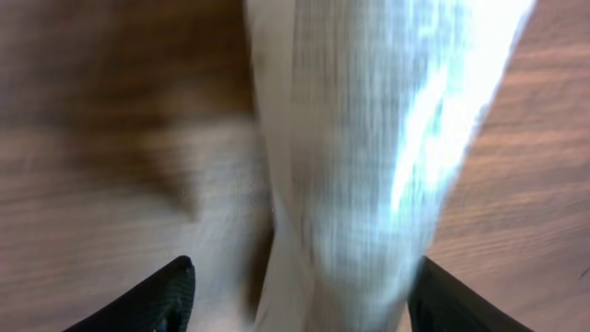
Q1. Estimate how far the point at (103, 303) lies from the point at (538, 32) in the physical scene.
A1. Estimated: 7 inches.

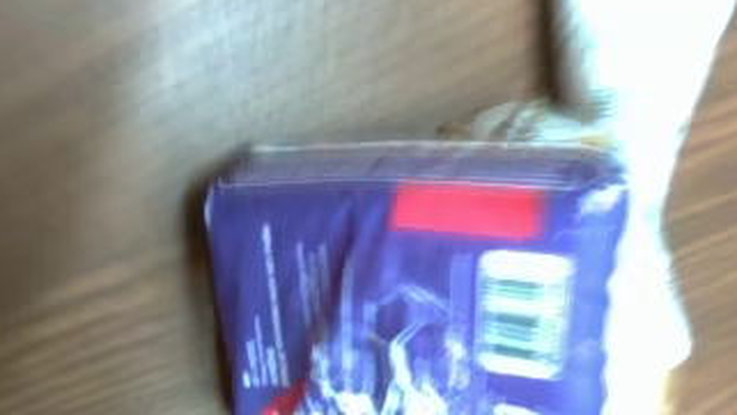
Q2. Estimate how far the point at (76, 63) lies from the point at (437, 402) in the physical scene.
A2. Estimated: 6 inches.

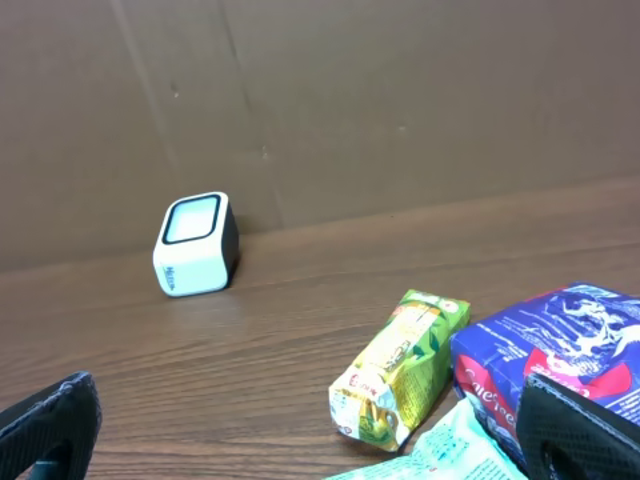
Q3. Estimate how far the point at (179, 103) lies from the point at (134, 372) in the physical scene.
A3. Estimated: 14 inches.

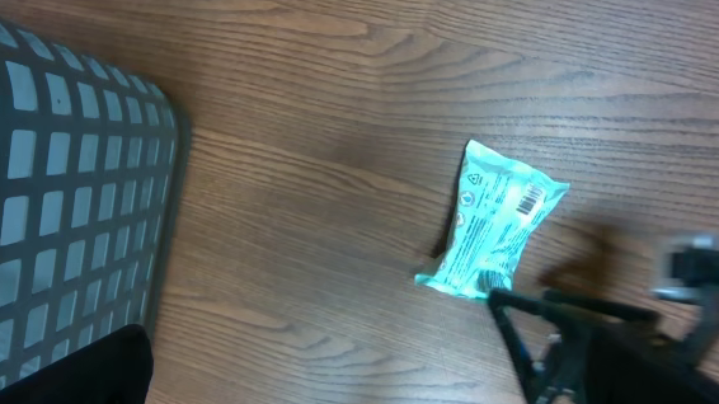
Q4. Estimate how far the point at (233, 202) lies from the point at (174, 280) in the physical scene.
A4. Estimated: 4 inches.

